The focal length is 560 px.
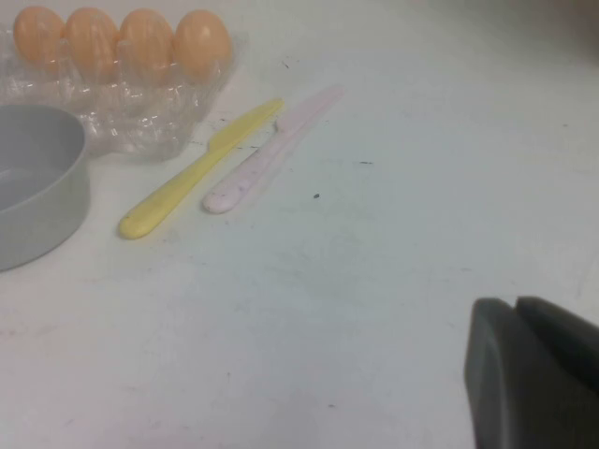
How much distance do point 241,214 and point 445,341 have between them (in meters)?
0.14

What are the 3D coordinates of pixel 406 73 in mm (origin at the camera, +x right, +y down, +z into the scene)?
(92, -127, 458)

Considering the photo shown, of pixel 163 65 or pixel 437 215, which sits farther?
pixel 163 65

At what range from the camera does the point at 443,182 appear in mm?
351

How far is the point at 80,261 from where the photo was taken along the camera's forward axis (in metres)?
0.32

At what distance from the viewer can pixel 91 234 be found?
1.109 feet

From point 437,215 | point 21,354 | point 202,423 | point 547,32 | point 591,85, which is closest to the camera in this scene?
point 202,423

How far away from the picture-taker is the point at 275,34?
0.53m

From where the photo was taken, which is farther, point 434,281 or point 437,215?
point 437,215

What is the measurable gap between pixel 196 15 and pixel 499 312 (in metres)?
0.37

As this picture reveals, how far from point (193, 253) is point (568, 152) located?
0.24m

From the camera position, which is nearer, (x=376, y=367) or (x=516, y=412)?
(x=516, y=412)

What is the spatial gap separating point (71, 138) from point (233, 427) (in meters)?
0.21

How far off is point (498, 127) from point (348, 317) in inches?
7.75

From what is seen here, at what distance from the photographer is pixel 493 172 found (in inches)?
13.94

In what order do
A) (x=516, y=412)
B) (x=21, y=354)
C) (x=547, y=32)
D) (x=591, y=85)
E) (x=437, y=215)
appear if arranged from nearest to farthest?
(x=516, y=412), (x=21, y=354), (x=437, y=215), (x=591, y=85), (x=547, y=32)

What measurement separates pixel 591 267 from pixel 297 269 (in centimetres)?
15.0

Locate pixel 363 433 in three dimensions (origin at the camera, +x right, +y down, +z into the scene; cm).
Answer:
(2.9, 8.3, 23.2)

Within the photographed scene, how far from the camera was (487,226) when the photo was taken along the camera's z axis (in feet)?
1.04

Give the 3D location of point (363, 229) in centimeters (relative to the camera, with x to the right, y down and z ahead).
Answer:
(4.1, -0.1, 32.4)

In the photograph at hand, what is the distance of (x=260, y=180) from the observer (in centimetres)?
36.7

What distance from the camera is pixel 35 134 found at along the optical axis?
370mm

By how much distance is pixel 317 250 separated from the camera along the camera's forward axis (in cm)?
31.4
